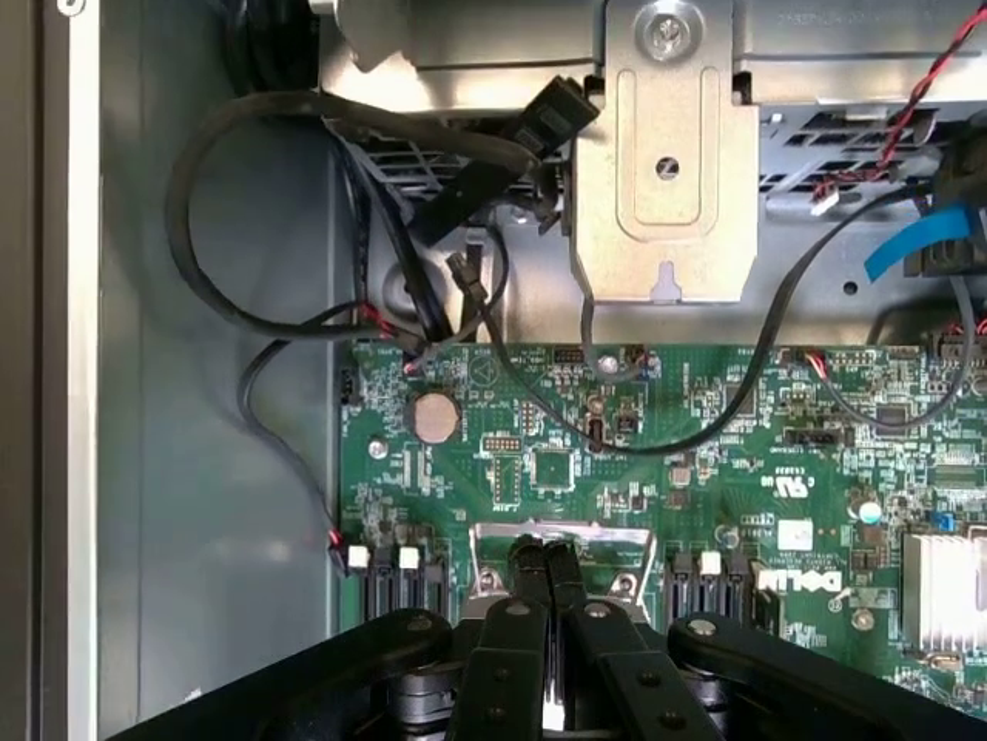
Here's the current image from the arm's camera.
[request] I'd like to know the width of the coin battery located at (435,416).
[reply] About 0.018 meters, judging by the image.
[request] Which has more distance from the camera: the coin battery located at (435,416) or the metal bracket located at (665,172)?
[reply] The coin battery sits farther back.
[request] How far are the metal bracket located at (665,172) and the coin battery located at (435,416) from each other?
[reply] The distance is about 0.129 meters.
